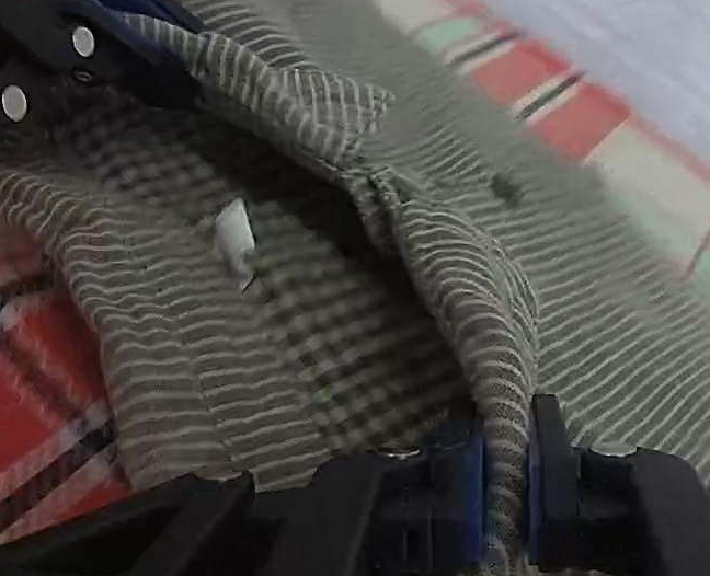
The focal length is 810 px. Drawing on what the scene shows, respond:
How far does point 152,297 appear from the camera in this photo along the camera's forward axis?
0.516 feet

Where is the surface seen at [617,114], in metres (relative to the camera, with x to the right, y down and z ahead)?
(0.132, -0.088, 0.393)

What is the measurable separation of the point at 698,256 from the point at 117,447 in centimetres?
25.8

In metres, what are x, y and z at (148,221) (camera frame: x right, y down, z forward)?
(-0.045, -0.013, 0.172)

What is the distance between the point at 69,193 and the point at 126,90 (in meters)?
0.037

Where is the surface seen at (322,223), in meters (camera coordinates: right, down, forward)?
(-0.007, -0.014, 0.182)

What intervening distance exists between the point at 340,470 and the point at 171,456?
0.058 m

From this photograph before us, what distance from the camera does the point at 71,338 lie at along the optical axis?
0.179 m

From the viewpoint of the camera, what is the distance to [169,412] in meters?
0.146

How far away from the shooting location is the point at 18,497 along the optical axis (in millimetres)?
155

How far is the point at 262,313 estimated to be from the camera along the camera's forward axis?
166 mm

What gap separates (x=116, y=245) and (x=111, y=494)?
0.161 feet

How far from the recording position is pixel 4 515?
0.494ft

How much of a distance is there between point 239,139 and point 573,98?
9.62 inches

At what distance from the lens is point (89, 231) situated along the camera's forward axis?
160mm

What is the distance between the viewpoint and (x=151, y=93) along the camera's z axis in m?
0.191

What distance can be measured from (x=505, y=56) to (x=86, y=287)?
0.289 m

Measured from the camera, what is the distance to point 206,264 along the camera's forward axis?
169mm
